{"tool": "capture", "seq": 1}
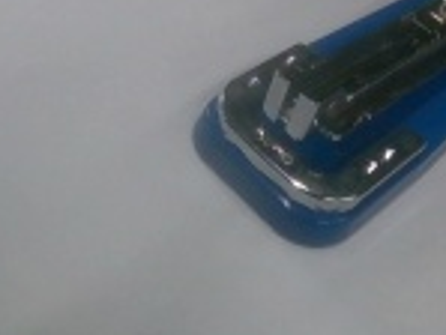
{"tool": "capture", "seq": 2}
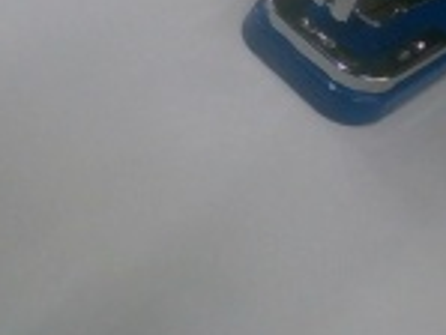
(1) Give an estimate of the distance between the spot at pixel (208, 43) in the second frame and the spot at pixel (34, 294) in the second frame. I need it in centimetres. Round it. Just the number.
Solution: 11
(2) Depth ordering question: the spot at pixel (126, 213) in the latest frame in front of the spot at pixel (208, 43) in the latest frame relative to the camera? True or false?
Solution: True
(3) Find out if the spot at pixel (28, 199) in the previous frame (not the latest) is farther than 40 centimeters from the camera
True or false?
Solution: False
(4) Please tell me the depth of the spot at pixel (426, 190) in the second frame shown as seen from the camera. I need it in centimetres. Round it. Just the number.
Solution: 20
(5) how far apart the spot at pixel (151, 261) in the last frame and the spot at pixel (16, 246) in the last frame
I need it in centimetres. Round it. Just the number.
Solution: 3
